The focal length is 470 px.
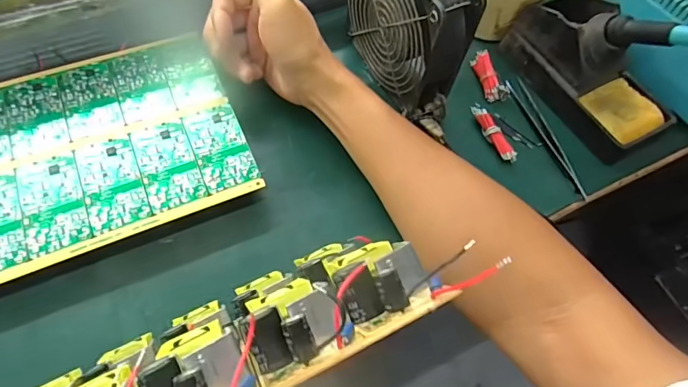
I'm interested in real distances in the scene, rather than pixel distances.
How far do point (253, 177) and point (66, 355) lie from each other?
0.17 m

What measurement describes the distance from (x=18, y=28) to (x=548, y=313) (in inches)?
16.48

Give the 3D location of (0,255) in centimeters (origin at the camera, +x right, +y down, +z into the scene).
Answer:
(-22.8, 4.1, 30.4)

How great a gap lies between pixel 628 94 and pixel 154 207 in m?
0.41

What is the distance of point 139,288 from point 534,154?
1.088 feet

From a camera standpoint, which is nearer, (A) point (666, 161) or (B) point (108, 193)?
(B) point (108, 193)

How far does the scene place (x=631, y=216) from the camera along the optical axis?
971 millimetres

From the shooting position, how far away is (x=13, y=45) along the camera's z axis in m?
0.34

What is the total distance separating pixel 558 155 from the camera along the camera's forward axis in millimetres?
402

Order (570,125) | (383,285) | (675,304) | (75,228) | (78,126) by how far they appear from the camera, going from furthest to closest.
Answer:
(675,304) > (570,125) > (78,126) > (75,228) > (383,285)

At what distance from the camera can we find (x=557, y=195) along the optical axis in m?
0.39

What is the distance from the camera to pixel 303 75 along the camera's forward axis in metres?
0.35

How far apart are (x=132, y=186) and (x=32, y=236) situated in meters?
0.07

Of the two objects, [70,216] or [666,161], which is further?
[666,161]

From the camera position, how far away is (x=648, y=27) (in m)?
0.35

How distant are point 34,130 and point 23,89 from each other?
4.5 cm

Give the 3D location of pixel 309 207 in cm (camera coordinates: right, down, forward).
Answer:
(-2.8, 1.1, 36.7)

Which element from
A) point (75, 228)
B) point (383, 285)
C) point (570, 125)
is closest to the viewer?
point (383, 285)

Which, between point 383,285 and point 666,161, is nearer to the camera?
point 383,285

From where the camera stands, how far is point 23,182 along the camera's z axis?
1.075ft

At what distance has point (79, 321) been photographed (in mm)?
311

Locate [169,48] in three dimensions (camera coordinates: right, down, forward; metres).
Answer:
(-0.154, -0.128, 0.398)

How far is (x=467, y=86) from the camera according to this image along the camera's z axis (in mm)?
436
